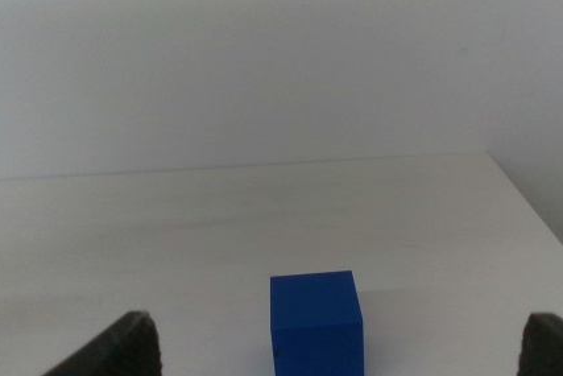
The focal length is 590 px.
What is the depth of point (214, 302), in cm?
42.6
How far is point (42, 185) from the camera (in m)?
0.653
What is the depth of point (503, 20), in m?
0.601
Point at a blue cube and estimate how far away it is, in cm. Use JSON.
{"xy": [317, 317], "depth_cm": 31.9}
